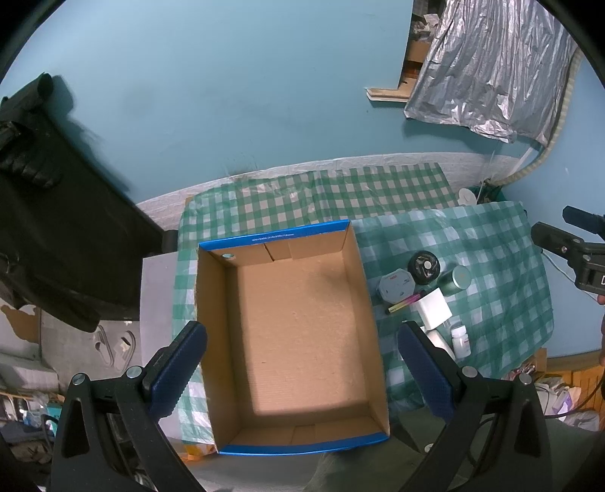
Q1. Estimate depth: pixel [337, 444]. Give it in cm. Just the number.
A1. 21.6

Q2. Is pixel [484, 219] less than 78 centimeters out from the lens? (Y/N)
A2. Y.

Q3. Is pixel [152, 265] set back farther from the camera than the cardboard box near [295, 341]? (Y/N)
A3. Y.

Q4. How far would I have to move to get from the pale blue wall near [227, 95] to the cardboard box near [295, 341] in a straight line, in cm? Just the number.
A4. 65.6

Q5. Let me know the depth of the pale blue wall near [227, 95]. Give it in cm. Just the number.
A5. 52.8

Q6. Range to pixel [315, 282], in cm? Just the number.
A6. 40.3

